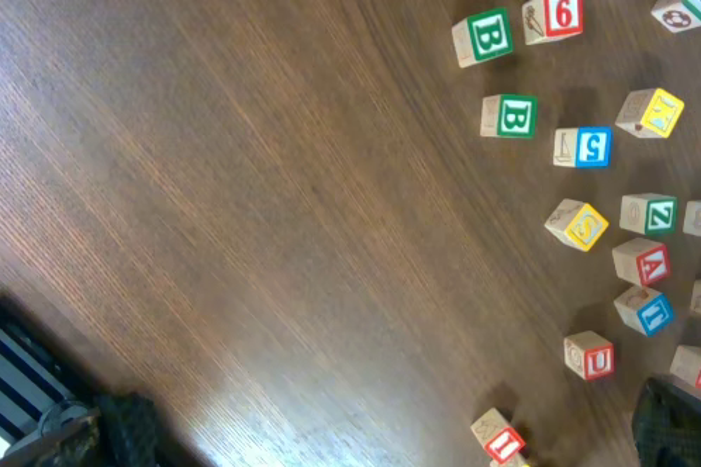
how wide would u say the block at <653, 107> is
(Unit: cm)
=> 4.3
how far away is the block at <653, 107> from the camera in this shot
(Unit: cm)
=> 36.0
